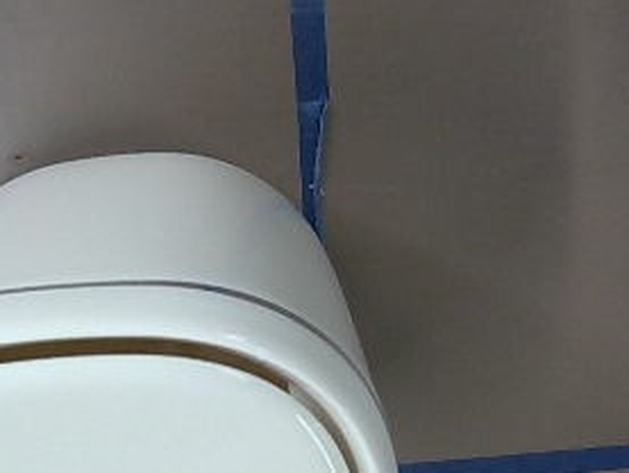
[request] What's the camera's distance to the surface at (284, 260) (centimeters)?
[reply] About 24.6 centimeters from the camera.
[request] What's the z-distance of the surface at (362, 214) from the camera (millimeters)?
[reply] It's about 335 millimeters away.
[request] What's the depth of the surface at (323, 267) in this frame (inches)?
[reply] Roughly 11.3 inches from the viewpoint.
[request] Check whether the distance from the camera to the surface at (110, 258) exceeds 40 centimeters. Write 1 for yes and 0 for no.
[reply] 0
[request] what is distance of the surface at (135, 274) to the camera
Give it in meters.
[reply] It's roughly 0.208 meters from the lens.
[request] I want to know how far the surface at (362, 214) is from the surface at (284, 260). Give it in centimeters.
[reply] I'd say 9.3 centimeters.
